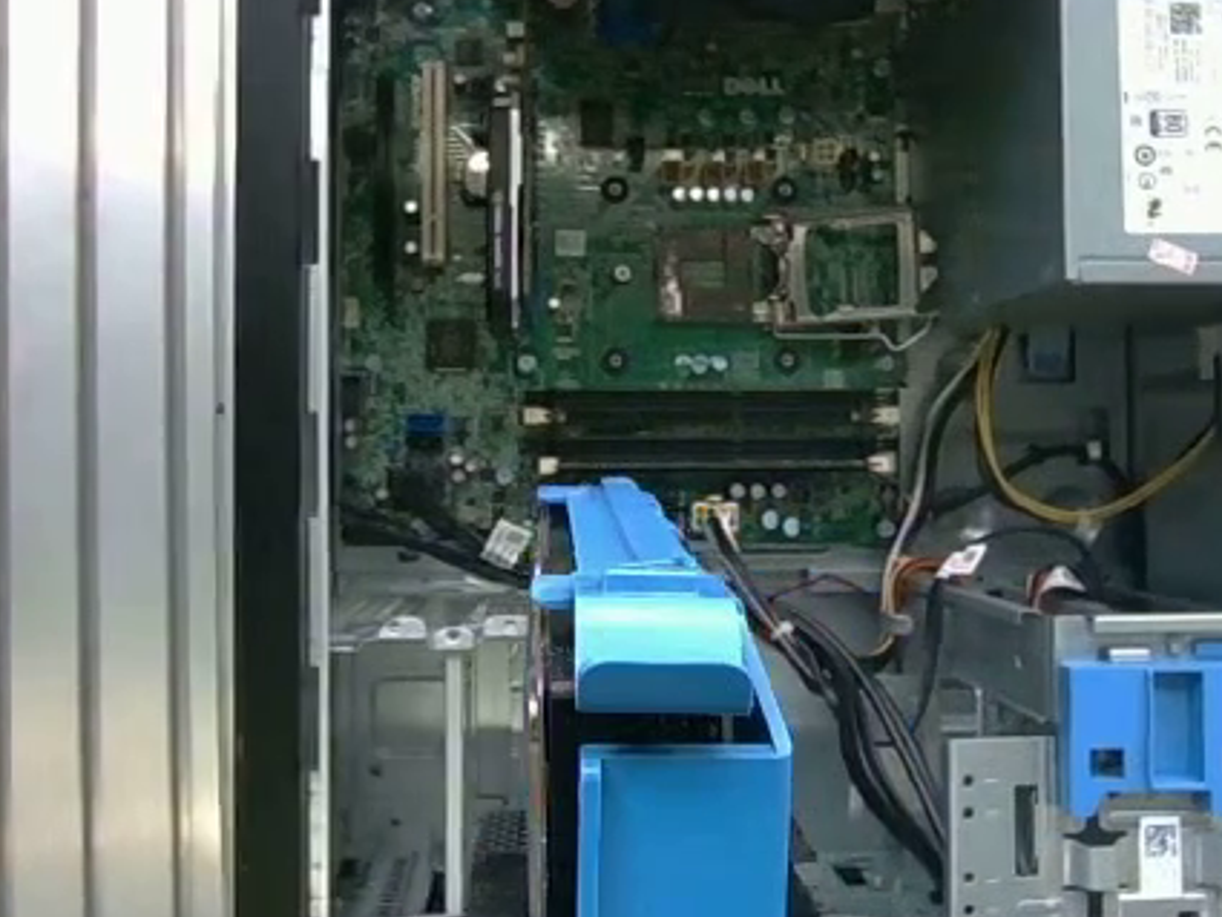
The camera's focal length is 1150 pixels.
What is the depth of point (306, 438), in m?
0.340
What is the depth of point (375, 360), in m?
0.494
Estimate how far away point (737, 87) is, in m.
0.502
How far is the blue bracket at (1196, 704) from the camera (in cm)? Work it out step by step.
True span: about 4.3 cm
Opposite edges: (1195, 654), (1198, 795)
Apparent span = sqrt((1198 - 1195)^2 + (795 - 654)^2) = 141 px
Depth = focal length * true span / apparent span = 1150 * 4.3 / 141 = 35.1 cm
